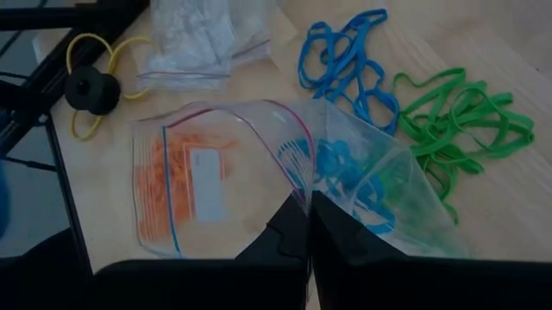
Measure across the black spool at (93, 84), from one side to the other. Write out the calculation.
Physical size ~ 6.1 cm
Edge pixels: (87, 110), (98, 70)
Size in pixels = sqrt((98 - 87)**2 + (110 - 70)**2) = 41 px
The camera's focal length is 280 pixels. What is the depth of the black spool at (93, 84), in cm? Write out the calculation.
Distance from the camera = focal length * physical size / size in pixels = 280 * 6.1 / 41 = 41.7 cm
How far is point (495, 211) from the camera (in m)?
0.226
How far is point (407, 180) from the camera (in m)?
0.244
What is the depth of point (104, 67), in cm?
45.6
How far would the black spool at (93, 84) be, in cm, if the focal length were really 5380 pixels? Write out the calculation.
Distance from the camera = focal length * physical size / size in pixels = 5380 * 6.1 / 41 = 800.4 cm
